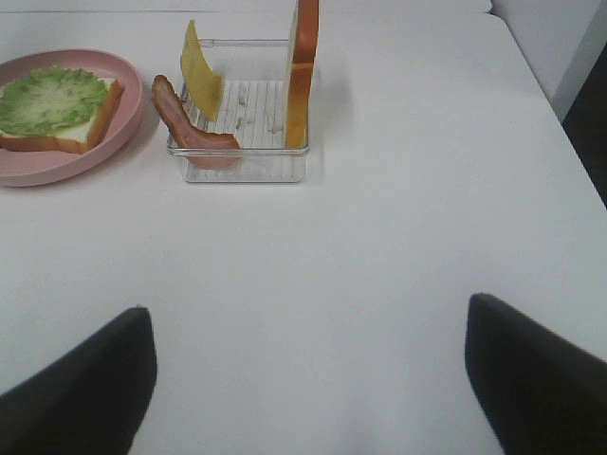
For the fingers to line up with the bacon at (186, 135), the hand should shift 10.5 cm to the left.
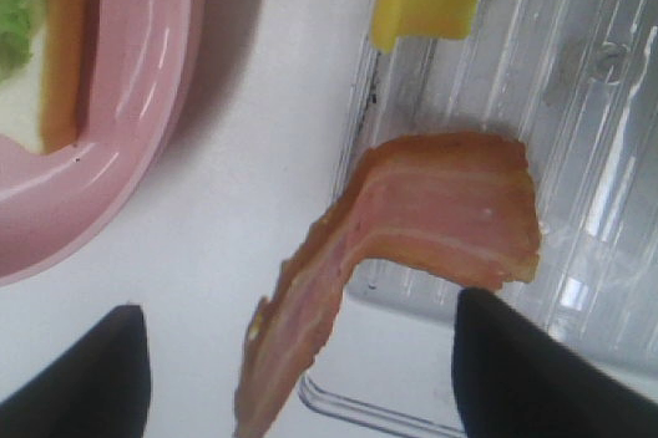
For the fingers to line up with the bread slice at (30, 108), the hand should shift 7.8 cm to the left.
